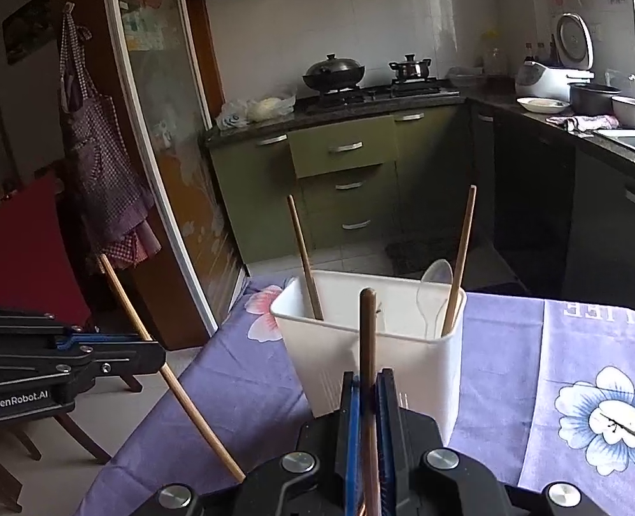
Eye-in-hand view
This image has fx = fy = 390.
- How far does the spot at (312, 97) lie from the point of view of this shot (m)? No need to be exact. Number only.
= 2.18
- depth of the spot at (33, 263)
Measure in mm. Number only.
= 1049
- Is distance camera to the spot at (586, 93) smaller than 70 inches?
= Yes.
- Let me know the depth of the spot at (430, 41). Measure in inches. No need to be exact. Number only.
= 80
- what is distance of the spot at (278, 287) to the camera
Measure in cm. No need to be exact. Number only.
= 64
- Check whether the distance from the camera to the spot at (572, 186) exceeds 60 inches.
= No.
